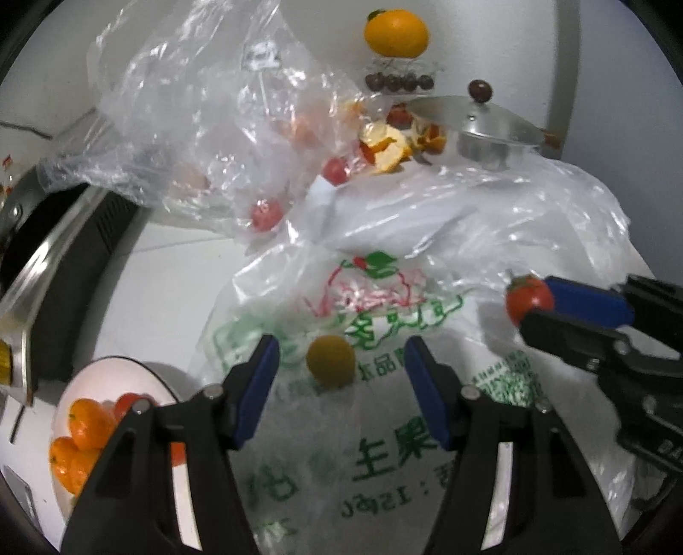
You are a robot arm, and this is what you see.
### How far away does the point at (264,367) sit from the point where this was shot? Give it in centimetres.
9.6

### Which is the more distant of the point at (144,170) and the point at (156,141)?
point at (144,170)

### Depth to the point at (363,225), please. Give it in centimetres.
12.4

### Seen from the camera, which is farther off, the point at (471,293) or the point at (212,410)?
point at (471,293)

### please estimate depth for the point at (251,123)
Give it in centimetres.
16.8

